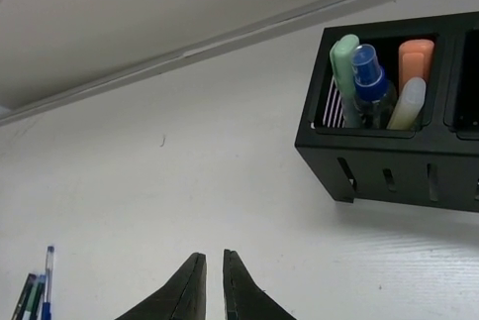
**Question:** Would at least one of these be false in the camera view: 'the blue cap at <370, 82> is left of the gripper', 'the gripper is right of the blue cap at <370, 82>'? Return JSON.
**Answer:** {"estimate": "yes"}

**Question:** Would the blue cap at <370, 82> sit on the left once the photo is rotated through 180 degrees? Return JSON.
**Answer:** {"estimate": "yes"}

